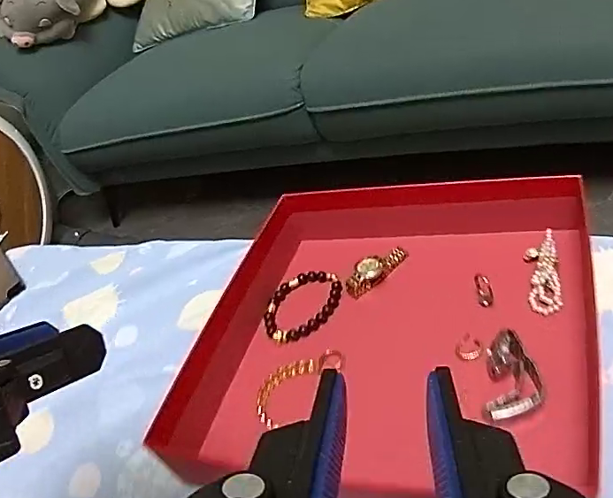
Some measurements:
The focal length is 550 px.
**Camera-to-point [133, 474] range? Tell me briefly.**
Roughly 0.336 m from the viewpoint.

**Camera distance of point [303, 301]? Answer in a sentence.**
The camera is 0.413 m from point [303, 301].

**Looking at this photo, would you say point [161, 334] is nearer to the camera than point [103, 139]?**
yes

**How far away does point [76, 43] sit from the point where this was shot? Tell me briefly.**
Looks like 1.334 m.

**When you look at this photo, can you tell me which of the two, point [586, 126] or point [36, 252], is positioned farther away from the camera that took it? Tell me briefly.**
point [586, 126]

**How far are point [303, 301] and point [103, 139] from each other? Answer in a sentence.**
That's roughly 0.972 m.

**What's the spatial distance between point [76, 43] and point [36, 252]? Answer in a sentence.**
I'd say 0.925 m.

